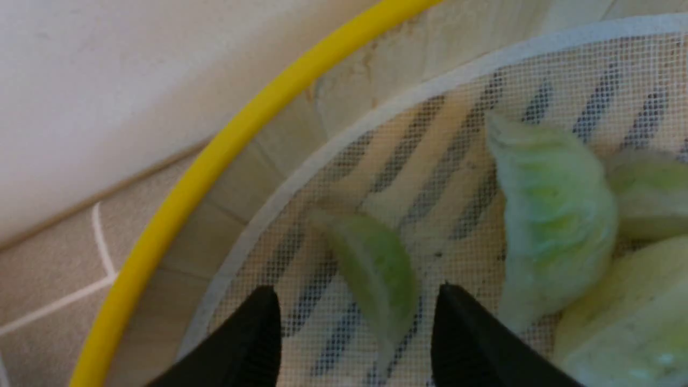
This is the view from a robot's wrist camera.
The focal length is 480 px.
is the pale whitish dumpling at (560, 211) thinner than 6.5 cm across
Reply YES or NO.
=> YES
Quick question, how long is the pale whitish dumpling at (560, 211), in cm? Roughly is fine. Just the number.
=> 4
